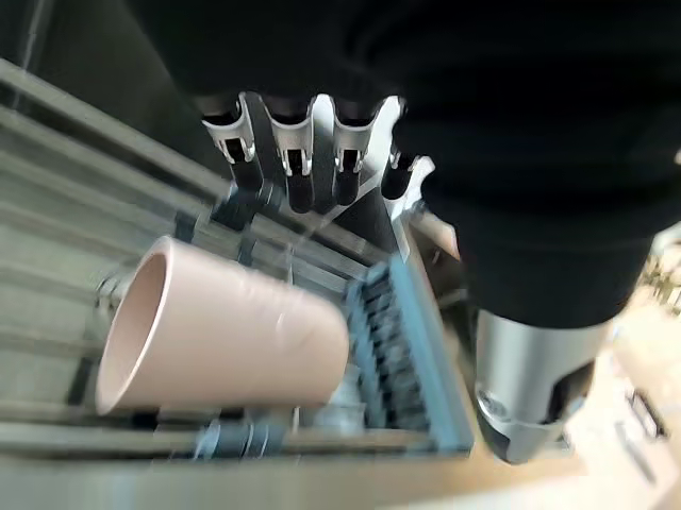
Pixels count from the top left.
distance from camera to the point at (162, 30), in inches? -> About 2.5 in
Between the point at (591, 139) and the point at (343, 92), what's closest to the camera? -> The point at (591, 139)
How far back from the lens is the point at (465, 151), in inches? -> About 2.2 in
